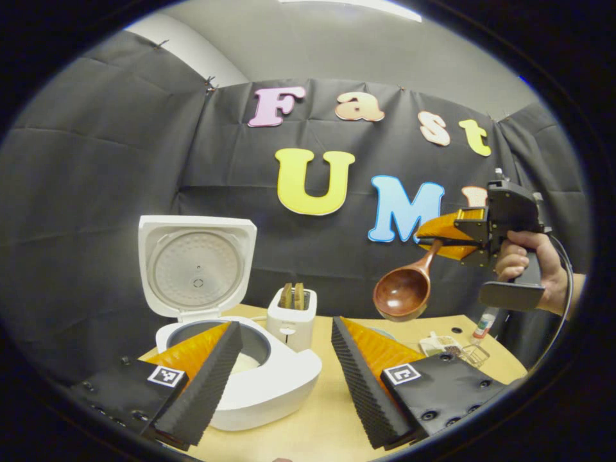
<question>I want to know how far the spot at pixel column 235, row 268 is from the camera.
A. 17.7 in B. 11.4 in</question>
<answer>A. 17.7 in</answer>
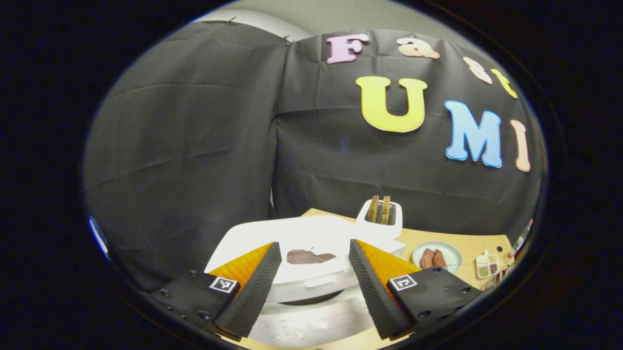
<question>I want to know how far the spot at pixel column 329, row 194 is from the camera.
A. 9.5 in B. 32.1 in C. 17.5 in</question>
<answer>B. 32.1 in</answer>
